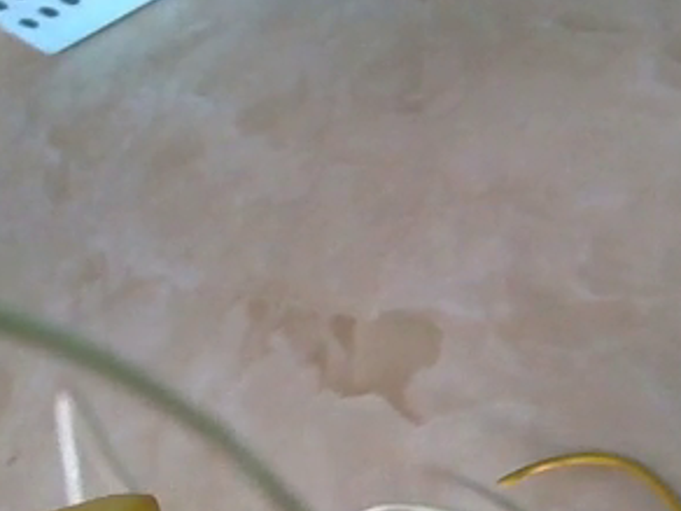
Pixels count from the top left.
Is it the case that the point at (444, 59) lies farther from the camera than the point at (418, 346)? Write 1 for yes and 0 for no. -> 1
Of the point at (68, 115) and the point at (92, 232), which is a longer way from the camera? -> the point at (68, 115)
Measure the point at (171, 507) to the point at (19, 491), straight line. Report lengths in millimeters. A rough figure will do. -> 76 mm
